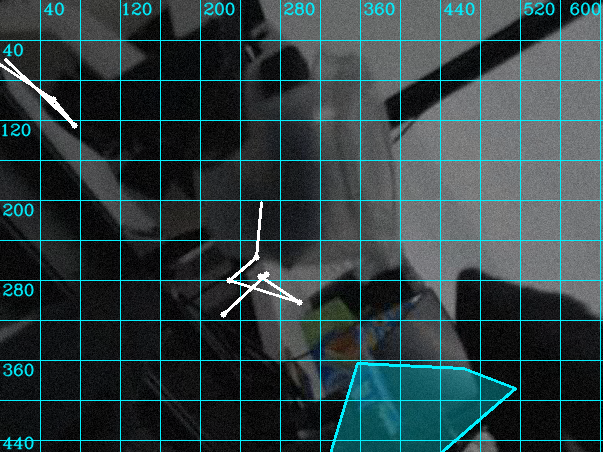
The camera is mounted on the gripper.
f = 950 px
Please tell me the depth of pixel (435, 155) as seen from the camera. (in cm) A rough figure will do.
Seen from the camera, pixel (435, 155) lies at a depth of 162 cm.
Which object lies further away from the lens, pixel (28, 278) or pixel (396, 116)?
Depth comparison of pixel (28, 278) and pixel (396, 116): the farther is pixel (396, 116).
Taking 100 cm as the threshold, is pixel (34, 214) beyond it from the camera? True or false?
False.
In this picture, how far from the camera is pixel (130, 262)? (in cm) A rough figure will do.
Pixel (130, 262) has a depth from the camera of 80 cm.
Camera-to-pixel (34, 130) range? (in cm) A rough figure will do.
Along the camera's viewing axis, pixel (34, 130) is 74 cm out.
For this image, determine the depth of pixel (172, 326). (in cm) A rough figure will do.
The z-distance from the camera to pixel (172, 326) is 83 cm.
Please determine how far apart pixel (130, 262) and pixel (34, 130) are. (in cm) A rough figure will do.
A straight line from pixel (130, 262) to pixel (34, 130) would be 14 cm long.
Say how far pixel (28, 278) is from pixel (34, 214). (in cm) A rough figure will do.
A straight line from pixel (28, 278) to pixel (34, 214) would be 9 cm long.
